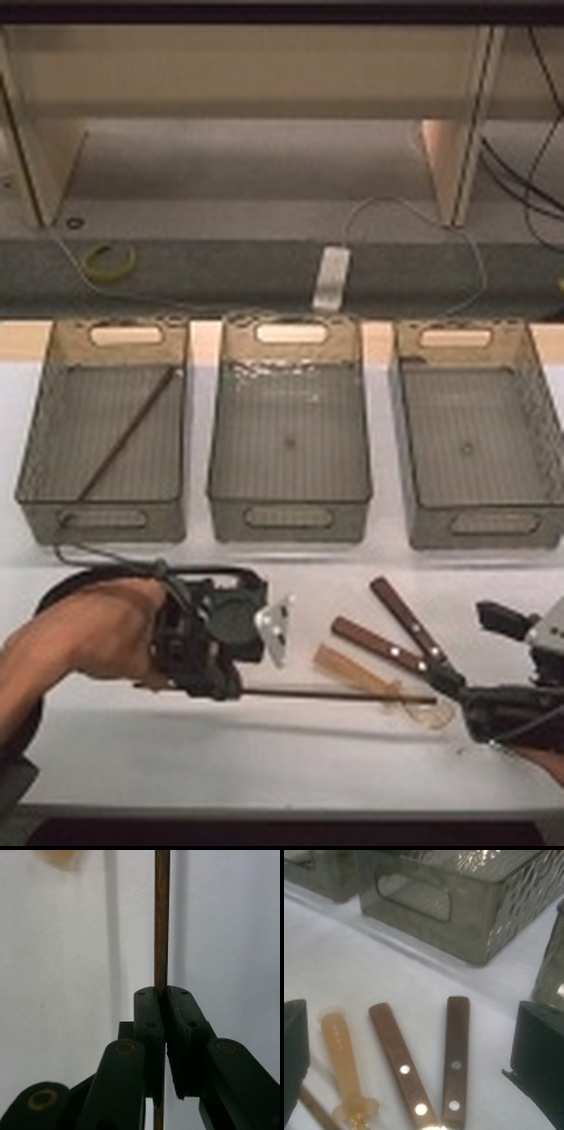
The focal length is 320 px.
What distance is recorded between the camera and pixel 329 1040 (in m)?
0.219

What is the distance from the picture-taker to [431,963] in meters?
0.286

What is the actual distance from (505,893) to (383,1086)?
162mm

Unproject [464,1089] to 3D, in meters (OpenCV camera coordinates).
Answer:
(0.023, 0.058, 0.190)

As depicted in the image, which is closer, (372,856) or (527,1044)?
(527,1044)

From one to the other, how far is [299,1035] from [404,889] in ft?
0.727

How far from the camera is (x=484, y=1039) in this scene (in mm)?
229

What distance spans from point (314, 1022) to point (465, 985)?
4.86 inches

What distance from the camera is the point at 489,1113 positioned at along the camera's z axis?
0.627 feet

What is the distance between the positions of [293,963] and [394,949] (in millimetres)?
94

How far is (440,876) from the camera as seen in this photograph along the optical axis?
0.812 feet

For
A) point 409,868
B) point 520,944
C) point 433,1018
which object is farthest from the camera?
point 520,944

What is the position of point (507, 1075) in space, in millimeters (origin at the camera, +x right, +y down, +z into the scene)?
(51, 54, 209)

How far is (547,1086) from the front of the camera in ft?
0.296

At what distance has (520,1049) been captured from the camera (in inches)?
4.00

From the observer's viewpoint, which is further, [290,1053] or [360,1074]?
[360,1074]

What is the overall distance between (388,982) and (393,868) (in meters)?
0.097

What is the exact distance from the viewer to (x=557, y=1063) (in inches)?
3.40

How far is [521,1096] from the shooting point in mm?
200

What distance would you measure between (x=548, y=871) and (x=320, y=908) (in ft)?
0.755

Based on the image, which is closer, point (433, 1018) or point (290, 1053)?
point (290, 1053)

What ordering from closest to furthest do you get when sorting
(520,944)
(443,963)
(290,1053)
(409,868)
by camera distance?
(290,1053), (409,868), (443,963), (520,944)

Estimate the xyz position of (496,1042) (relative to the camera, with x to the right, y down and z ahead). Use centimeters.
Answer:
(4.9, 3.6, 22.8)
